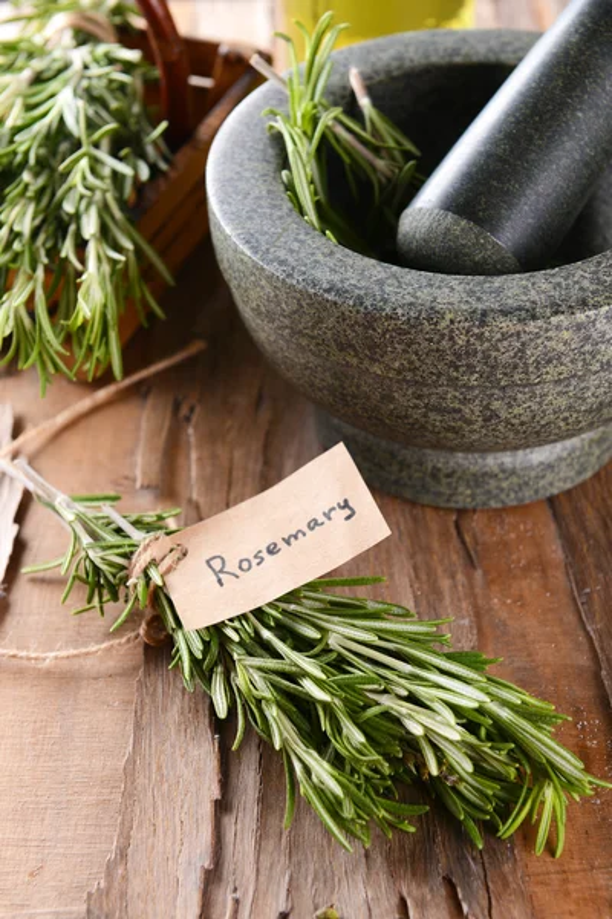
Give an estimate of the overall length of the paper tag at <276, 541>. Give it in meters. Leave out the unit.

0.061

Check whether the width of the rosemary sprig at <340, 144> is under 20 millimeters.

no

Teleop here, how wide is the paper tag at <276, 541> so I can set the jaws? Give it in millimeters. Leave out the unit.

27

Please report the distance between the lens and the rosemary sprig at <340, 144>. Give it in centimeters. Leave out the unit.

47.2

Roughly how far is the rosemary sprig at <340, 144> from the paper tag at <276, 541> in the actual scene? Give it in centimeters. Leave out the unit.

13.1

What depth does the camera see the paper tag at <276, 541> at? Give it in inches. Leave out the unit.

16.5

